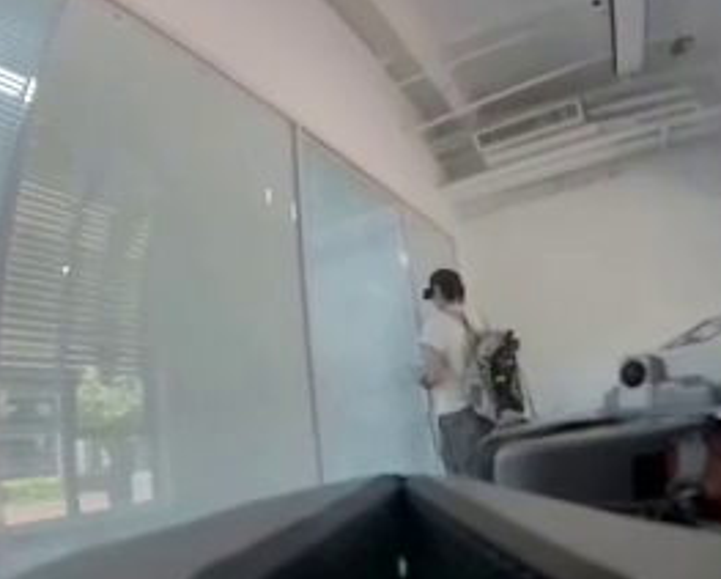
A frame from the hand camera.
Depth difference? the person at (x=445, y=371) vs. the point at (x=119, y=138). Round it.
Answer: Subtracting the depth of the point at (x=119, y=138) from that of the person at (x=445, y=371) gives 3 feet.
Give the depth of the point at (x=560, y=160) relative to the camera. Round it.
Answer: The camera's distance to the point at (x=560, y=160) comes out to 9 feet.
camera to the point at (x=508, y=116) distance pls
Round it.
Answer: In this image, the depth of the point at (x=508, y=116) is roughly 10 feet.
Measure how far the point at (x=508, y=116) and the person at (x=445, y=371) are from each other. Round it.
Answer: The distance of the point at (x=508, y=116) from the person at (x=445, y=371) is about 8 feet.
So how far away from us is the point at (x=401, y=83) in this picture? Round it.
Answer: In camera coordinates, the point at (x=401, y=83) has a depth of 10 feet.
Please report the distance between the lens and the point at (x=116, y=421). Round it.
Answer: The depth of the point at (x=116, y=421) is 3 feet.
How far off is the point at (x=209, y=270) from whoever took this picture? Round it.
Answer: The camera's distance to the point at (x=209, y=270) comes out to 4 feet.
